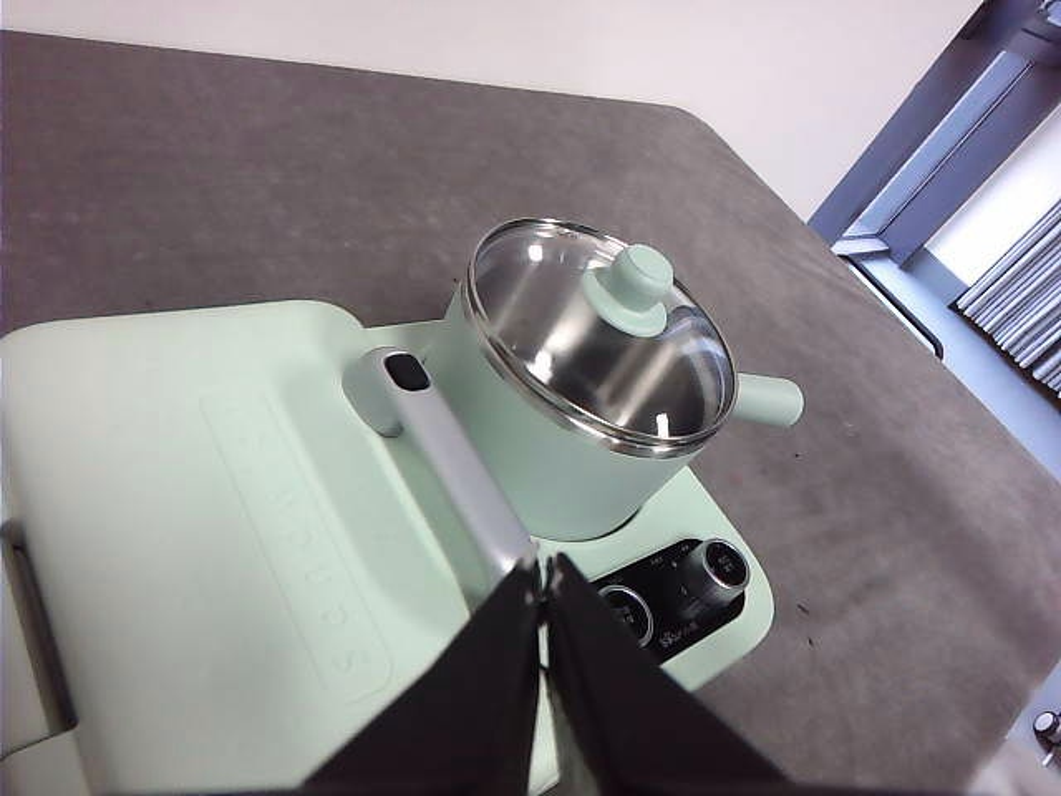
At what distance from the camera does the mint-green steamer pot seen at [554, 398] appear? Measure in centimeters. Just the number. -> 33.5
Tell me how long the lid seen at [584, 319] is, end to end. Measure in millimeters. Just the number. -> 154
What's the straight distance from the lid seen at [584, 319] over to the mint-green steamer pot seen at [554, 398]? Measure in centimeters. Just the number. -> 5.9
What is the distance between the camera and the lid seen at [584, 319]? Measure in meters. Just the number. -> 0.375
